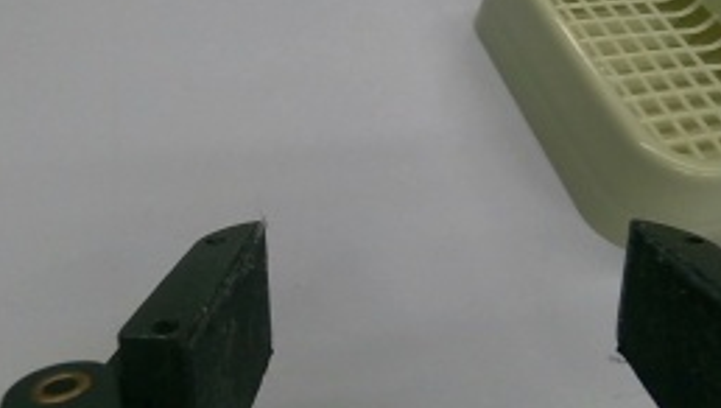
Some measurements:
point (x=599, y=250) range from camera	17.2 centimeters
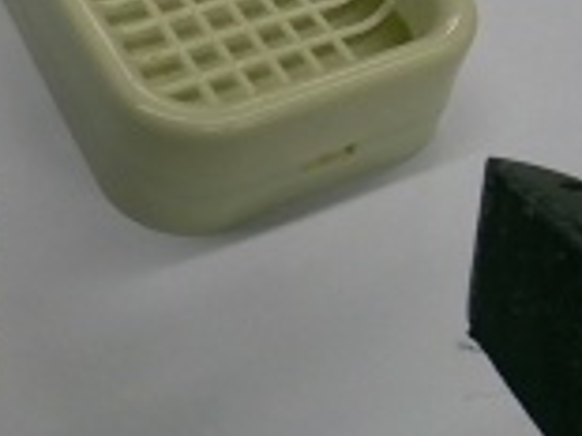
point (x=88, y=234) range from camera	16.8 centimeters
